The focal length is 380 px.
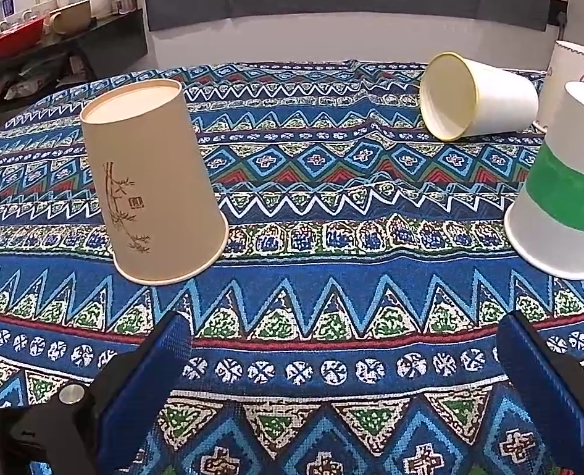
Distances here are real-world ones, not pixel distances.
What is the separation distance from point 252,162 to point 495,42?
0.996m

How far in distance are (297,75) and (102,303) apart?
0.360 meters

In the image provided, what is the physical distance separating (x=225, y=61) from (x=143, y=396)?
102.2cm

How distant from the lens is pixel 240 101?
1.229ft

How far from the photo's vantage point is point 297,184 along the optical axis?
247 mm

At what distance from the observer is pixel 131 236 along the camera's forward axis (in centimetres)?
17.2

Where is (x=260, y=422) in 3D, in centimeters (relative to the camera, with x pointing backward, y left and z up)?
(-13.2, 1.3, -7.0)

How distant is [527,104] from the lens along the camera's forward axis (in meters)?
0.265

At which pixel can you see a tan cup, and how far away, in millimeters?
(152,183), 158 millimeters

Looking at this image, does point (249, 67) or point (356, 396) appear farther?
point (249, 67)

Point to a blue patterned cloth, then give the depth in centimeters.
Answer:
(331,238), 20.5 centimeters

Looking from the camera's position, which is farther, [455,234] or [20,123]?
[20,123]

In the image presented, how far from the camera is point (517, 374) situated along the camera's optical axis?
8.9 cm

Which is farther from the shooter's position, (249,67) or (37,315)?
(249,67)

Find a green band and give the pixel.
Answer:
(578, 183)

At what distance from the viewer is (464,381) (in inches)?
5.31

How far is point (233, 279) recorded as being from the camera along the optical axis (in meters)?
0.189

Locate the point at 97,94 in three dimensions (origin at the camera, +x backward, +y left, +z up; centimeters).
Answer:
(-42.0, 25.6, 17.5)

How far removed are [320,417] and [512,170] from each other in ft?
0.754

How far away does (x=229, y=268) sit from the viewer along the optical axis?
0.195 meters
